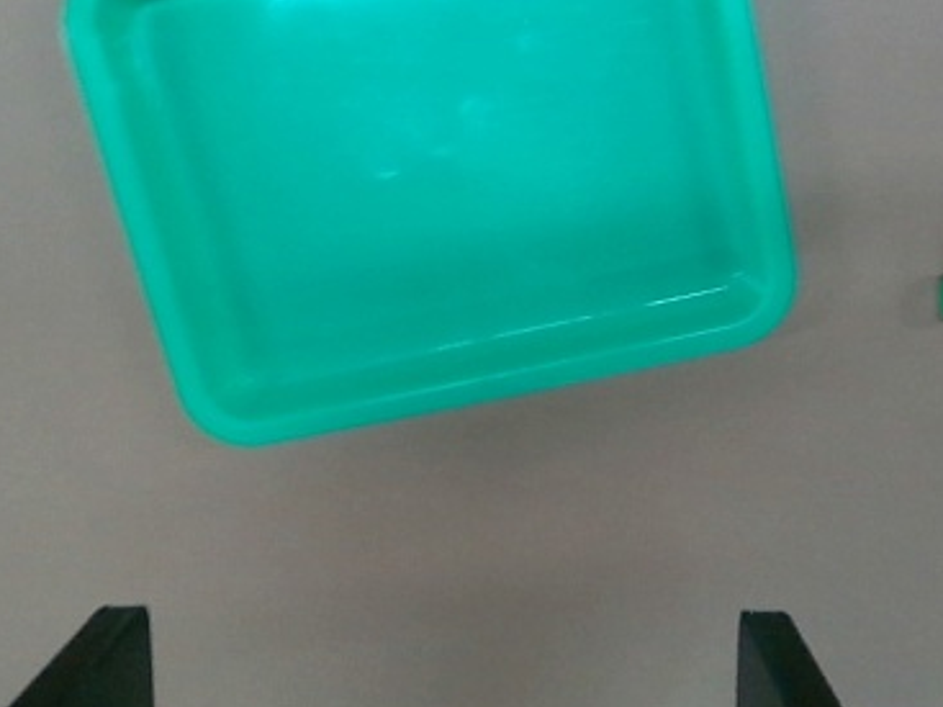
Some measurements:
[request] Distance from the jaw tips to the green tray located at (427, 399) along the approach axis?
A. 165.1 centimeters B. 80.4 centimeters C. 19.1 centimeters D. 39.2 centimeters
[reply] D
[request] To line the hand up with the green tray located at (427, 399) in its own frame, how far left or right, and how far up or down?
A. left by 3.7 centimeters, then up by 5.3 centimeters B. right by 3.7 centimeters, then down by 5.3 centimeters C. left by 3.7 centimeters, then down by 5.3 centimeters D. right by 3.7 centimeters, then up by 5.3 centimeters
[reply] C
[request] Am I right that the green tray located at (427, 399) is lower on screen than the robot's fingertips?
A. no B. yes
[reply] A
